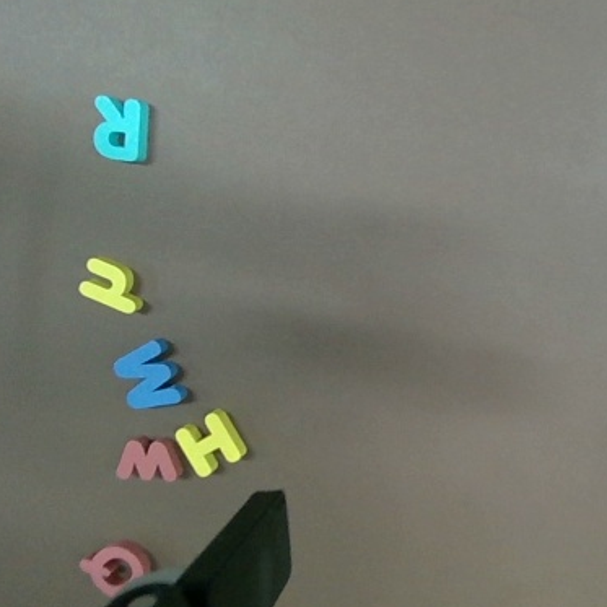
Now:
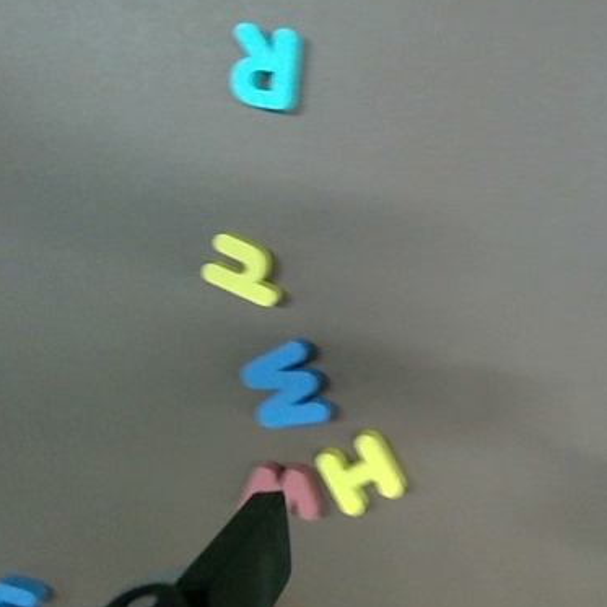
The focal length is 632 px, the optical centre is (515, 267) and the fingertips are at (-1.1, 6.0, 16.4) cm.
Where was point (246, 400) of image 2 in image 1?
[118, 387]
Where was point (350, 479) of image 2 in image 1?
[201, 448]
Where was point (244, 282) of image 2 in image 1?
[112, 295]
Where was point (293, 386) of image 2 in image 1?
[155, 376]
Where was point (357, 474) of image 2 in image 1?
[205, 444]
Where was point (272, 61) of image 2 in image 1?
[124, 124]
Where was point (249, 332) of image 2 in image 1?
[116, 334]
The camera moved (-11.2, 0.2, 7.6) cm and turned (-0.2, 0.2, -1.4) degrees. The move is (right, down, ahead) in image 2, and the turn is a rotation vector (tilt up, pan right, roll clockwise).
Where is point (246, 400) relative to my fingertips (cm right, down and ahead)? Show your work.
Match in image 1: (118, 387)
Lens distortion: small
Without the rotation = (118, 387) rotated by (0.2, -0.2, 1.4) degrees = (112, 375)
Disparity in x = 112 - 246 = -134 px
Pixels from centre = 112 - 515 = -403 px
Depth = (focal length · move right - pixels from centre · move ahead) / disparity = (632 · (-11.2) - (-403) · 7.6) / (-134) = (-7078.4 - (-3062.8)) / (-134) = -4015.6 / (-134) = 30.0 cm
Right of the camera ≈ -12.9 cm
Down from the camera ≈ 6.4 cm
From the fingertips = (right, down, depth) - fingertips = (-12.9, 6.4, 30.0) - (-1.1, 6.0, 16.4) = (-11.8, 0.4, 13.6) cm
Between the fingers? no
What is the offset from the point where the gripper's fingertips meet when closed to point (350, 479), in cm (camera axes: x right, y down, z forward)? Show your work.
Match in image 1: (201, 448)
Lens distortion: small
Without the rotation = (201, 448) rotated by (0.2, -0.2, 1.4) degrees = (194, 438)
Disparity in x = 194 - 350 = -156 px
Pixels from centre = 194 - 515 = -321 px
Depth = (focal length · move right - pixels from centre · move ahead) / disparity = (632 · (-11.2) - (-321) · 7.6) / (-156) = (-7078.4 - (-2439.6)) / (-156) = -4638.8 / (-156) = 29.7 cm
Right of the camera = (x - centre x) · depth / focal length = (350 - 515) · 29.7 / 632 = -7.8 cm
Down from the camera = (y - centre y) · depth / focal length = (479 - 267) · 29.7 / 632 = 10.0 cm
From the fingertips = (right, down, depth) - fingertips = (-7.8, 10.0, 29.7) - (-1.1, 6.0, 16.4) = (-6.7, 4.0, 13.3) cm
Between the fingers? no
